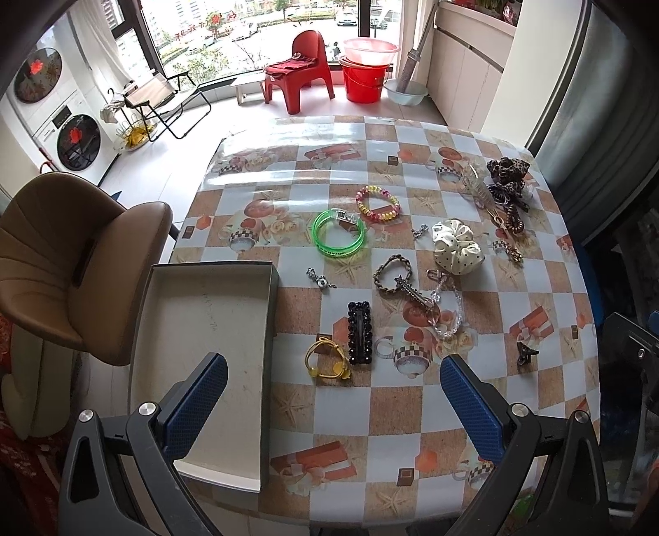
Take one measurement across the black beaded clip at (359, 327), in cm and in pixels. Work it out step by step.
Real size ≈ 7.9 cm
Edge pixels: (359, 302), (361, 363)
Size in pixels = sqrt((361 - 359)^2 + (363 - 302)^2) = 61 px
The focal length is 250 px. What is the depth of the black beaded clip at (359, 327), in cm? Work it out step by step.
Depth = focal length * real size / size in pixels = 250 * 7.9 / 61 = 32.4 cm
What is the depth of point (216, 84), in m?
1.499
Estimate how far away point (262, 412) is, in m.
0.248
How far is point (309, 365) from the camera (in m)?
0.302
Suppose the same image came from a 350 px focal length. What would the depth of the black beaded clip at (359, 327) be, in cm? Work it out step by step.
Depth = focal length * real size / size in pixels = 350 * 7.9 / 61 = 45.3 cm
